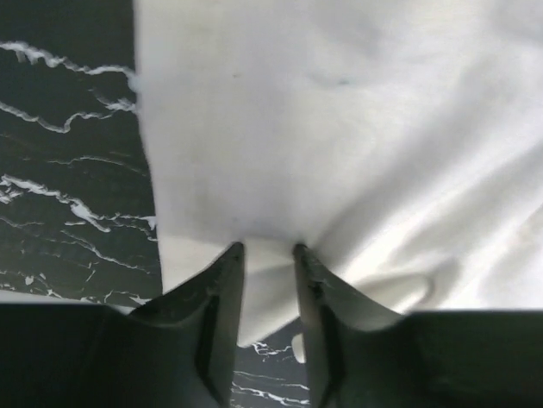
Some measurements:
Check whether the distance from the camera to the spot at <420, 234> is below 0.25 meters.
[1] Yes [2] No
[1] Yes

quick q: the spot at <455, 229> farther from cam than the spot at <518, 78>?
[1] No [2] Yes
[2] Yes

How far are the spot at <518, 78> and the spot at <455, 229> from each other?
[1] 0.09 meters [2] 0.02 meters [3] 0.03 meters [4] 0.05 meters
[4] 0.05 meters

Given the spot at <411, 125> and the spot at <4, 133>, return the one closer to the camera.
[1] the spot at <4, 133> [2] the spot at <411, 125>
[2] the spot at <411, 125>

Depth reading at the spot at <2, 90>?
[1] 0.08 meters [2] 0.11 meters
[2] 0.11 meters

